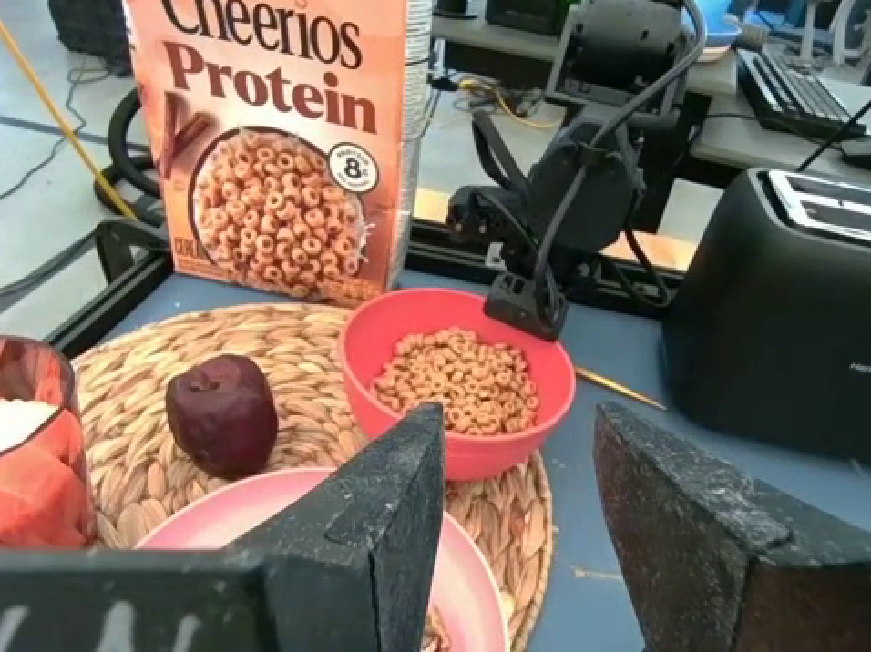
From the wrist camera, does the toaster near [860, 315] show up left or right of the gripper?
right

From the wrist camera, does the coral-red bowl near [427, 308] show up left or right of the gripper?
left

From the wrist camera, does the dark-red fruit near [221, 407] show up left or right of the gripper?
left

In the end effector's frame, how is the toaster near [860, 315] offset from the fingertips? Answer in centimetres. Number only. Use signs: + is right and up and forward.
23.5, -6.4, 25.7

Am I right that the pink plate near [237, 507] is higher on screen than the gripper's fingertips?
no

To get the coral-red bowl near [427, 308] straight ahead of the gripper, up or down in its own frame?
down

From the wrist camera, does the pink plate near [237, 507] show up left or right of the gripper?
left

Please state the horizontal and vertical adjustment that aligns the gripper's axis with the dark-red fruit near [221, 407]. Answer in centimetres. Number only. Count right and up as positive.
-15.1, -9.5

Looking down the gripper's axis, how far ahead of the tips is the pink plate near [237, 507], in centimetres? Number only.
17.6

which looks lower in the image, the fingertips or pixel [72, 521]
pixel [72, 521]

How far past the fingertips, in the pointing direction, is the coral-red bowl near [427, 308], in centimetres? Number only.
31.0

